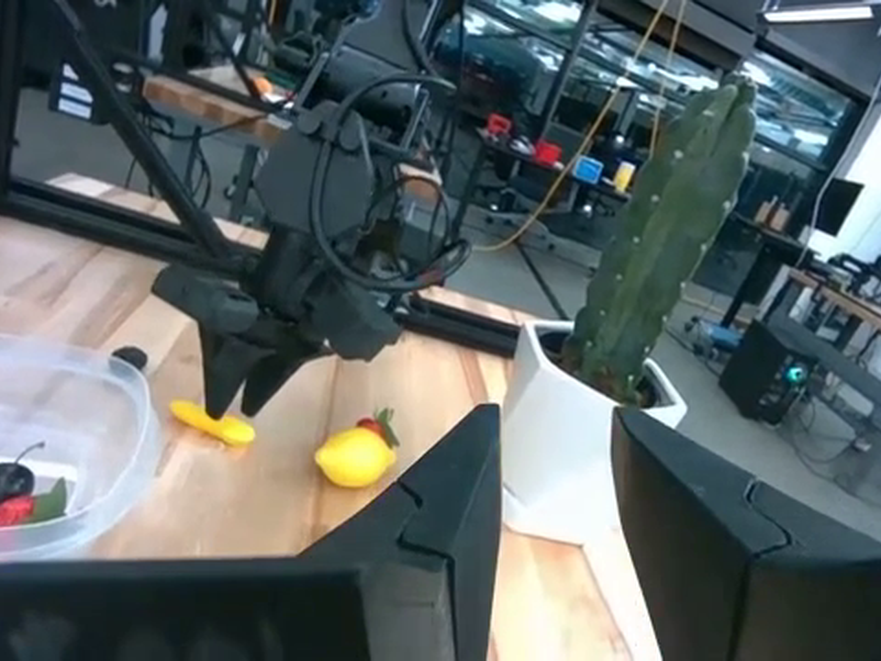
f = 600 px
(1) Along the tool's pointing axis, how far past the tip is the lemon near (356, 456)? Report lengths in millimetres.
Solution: 274 millimetres
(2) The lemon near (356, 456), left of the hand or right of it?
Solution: Left
